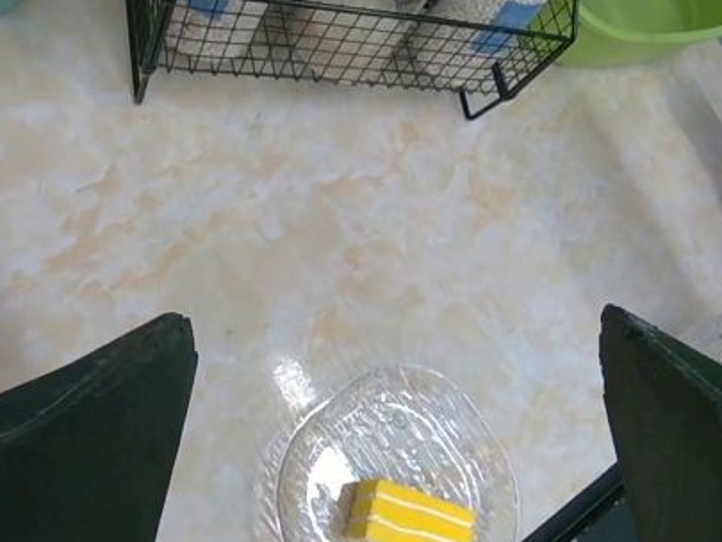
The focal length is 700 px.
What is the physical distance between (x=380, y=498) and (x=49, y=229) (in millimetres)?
232

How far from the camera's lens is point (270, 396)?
40.5cm

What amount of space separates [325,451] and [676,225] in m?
0.376

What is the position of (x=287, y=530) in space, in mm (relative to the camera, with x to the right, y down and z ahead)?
(-39, 141, 386)

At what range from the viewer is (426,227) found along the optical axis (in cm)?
48.5

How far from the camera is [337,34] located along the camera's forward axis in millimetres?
394

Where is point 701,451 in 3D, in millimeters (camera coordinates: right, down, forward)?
(48, 25, 97)

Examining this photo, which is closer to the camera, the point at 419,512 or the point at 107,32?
the point at 419,512

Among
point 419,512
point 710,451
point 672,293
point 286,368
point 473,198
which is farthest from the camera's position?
point 672,293

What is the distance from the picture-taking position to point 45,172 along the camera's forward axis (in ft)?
1.282

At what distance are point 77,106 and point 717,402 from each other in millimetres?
400

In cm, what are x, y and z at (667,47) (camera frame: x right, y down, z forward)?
(25.9, -18.9, 56.7)

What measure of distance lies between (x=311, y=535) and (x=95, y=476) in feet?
1.014

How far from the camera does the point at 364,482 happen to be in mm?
398

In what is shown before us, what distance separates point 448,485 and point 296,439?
0.333 ft

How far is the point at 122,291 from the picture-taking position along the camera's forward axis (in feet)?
1.277

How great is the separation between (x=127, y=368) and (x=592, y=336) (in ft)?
1.489

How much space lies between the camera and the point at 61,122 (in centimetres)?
40.3

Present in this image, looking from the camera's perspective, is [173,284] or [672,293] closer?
[173,284]

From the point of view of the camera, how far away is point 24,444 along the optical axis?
0.085 metres

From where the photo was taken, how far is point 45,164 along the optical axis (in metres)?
0.392

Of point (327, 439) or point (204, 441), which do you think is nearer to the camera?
point (204, 441)

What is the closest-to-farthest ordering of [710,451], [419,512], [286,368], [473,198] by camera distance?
[710,451]
[419,512]
[286,368]
[473,198]
